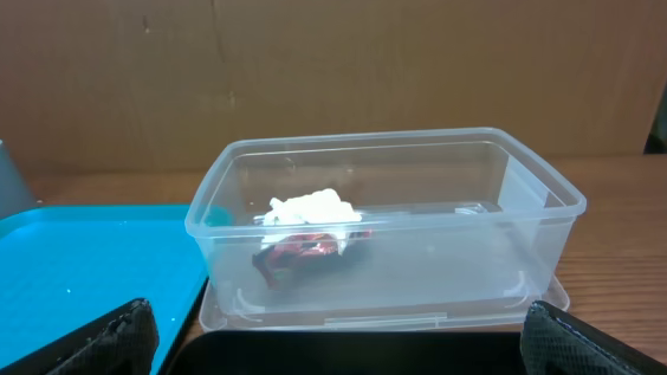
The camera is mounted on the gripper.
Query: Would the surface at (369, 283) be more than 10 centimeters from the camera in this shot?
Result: Yes.
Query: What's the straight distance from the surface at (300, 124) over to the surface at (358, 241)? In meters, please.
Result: 0.350
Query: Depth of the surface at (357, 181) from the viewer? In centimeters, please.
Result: 46.4
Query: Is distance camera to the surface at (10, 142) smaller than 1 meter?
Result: Yes.
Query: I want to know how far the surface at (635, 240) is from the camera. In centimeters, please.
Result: 40.9
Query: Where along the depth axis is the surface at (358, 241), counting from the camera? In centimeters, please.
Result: 28.9
